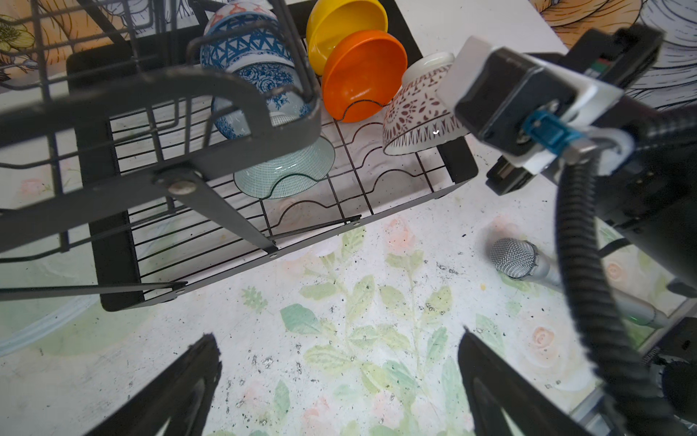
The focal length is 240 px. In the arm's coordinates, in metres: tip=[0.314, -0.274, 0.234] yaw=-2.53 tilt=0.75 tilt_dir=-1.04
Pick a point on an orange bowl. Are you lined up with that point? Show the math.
Orange bowl: at (362, 72)
Going straight down, the gripper lands at: (324, 306)
Offset right in the picture ≈ 0.045 m
Offset up in the picture ≈ 0.277 m
Picture right, in the arm's axes = (cos(yaw), sin(yaw)) = (cos(-2.53), sin(-2.53)) = (-0.819, -0.574)
Picture up, in the arm's axes = (-sin(yaw), cos(yaw)) = (0.574, -0.819)
Move = offset right × picture right + offset up × picture up = 0.045 × (-0.819, -0.574) + 0.277 × (0.574, -0.819) = (0.122, -0.253) m
New position = tip + move = (0.314, -0.274) + (0.122, -0.253) = (0.436, -0.527) m
Length of the move = √(0.122² + (-0.253)²) = 0.281 m
Lined up (within 0.02 m)? 0.281 ≥ 0.02, so no
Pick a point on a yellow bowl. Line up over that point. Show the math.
Yellow bowl: at (339, 18)
Going straight down, the gripper lands at: (324, 306)
Offset right in the picture ≈ 0.013 m
Offset up in the picture ≈ 0.320 m
Picture right, in the arm's axes = (cos(yaw), sin(yaw)) = (cos(-2.53), sin(-2.53)) = (-0.819, -0.574)
Picture up, in the arm's axes = (-sin(yaw), cos(yaw)) = (0.574, -0.819)
Move = offset right × picture right + offset up × picture up = 0.013 × (-0.819, -0.574) + 0.320 × (0.574, -0.819) = (0.173, -0.270) m
New position = tip + move = (0.314, -0.274) + (0.173, -0.270) = (0.487, -0.544) m
Length of the move = √(0.173² + (-0.270)²) = 0.321 m
Lined up to begin with (within 0.02 m)? 0.321 ≥ 0.02, so no
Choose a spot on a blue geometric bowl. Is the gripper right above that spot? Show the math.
Blue geometric bowl: at (245, 45)
Going straight down, the gripper lands at: (324, 306)
Offset right in the picture ≈ -0.084 m
Offset up in the picture ≈ 0.239 m
Picture right, in the arm's axes = (cos(yaw), sin(yaw)) = (cos(-2.53), sin(-2.53)) = (-0.819, -0.574)
Picture up, in the arm's axes = (-sin(yaw), cos(yaw)) = (0.574, -0.819)
Move = offset right × picture right + offset up × picture up = -0.084 × (-0.819, -0.574) + 0.239 × (0.574, -0.819) = (0.206, -0.148) m
New position = tip + move = (0.314, -0.274) + (0.206, -0.148) = (0.520, -0.422) m
Length of the move = √(0.206² + (-0.148)²) = 0.254 m
Lined up (within 0.02 m)? 0.254 ≥ 0.02, so no
